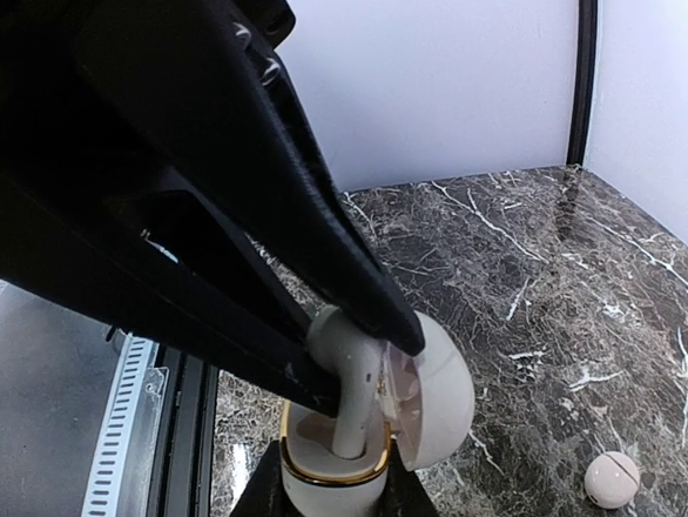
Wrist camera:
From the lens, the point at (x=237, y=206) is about 5 cm away.
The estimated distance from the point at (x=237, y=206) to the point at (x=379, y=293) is 3 cm.
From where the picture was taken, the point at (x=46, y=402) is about 36 cm away.
